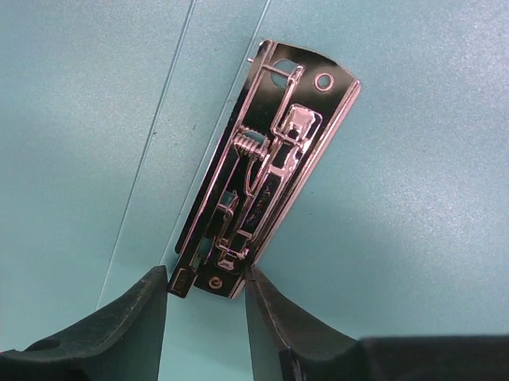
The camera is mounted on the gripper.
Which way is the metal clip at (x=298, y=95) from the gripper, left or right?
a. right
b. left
a
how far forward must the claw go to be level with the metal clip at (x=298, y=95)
24 mm
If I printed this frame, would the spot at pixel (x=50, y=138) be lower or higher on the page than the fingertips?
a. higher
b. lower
a
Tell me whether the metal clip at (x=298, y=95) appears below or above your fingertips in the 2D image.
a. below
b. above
b
